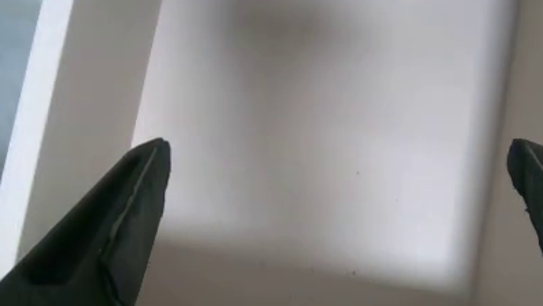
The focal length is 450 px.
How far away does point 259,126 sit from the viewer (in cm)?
40.5

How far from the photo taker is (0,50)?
79.3 cm

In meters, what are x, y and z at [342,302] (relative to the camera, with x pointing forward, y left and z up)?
(0.383, -0.061, -0.130)

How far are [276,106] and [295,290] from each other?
6.44 inches

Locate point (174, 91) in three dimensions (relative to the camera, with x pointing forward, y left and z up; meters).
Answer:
(0.410, 0.086, 0.055)

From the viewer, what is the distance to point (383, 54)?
0.397 meters

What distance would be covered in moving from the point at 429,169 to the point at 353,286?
124mm

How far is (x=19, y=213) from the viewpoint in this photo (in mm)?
280

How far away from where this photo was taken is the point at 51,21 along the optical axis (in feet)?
0.942

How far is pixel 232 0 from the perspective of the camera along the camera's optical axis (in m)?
0.409

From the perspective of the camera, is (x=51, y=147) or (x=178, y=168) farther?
(x=178, y=168)

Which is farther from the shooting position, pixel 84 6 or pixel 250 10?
pixel 250 10

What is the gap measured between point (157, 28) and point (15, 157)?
7.05 inches

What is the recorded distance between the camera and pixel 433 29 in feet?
1.285

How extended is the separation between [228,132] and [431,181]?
0.613ft

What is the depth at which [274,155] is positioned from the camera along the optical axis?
1.317ft

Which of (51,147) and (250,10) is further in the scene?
(250,10)

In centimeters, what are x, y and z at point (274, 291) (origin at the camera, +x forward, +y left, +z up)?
(38.8, -0.3, -12.0)

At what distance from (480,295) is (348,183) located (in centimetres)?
14.3

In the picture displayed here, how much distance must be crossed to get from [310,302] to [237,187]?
0.119 metres

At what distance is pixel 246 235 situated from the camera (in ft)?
1.299
